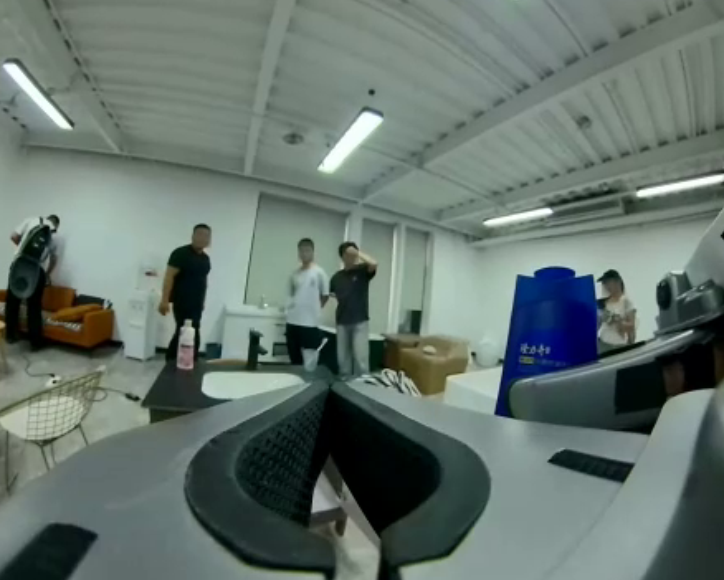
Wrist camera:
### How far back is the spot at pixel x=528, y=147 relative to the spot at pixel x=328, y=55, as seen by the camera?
Approximately 0.93 metres.

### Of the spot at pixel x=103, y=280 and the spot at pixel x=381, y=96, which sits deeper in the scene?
The spot at pixel x=103, y=280.

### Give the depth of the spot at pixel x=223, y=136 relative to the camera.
Approximately 2.32 metres.

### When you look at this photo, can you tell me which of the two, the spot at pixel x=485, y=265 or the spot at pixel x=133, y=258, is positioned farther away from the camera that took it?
The spot at pixel x=485, y=265.

